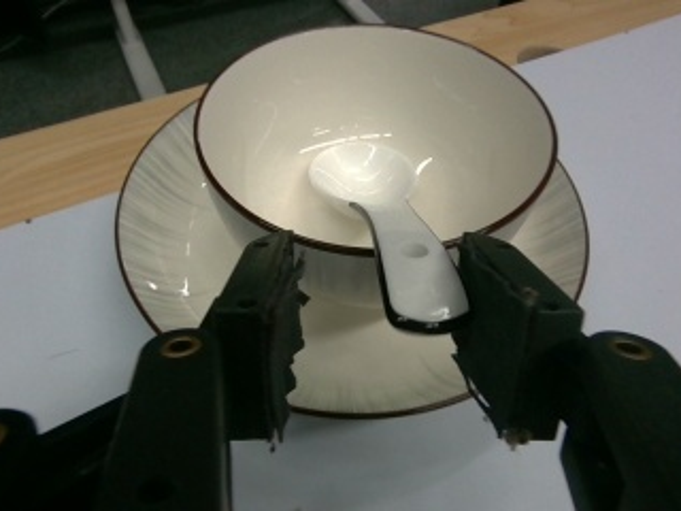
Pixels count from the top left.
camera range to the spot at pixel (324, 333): 0.17m.
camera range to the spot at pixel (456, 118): 0.18m.
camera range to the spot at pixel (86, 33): 1.55m.
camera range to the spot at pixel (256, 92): 0.17m.
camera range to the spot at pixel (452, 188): 0.18m.
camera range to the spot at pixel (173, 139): 0.20m.
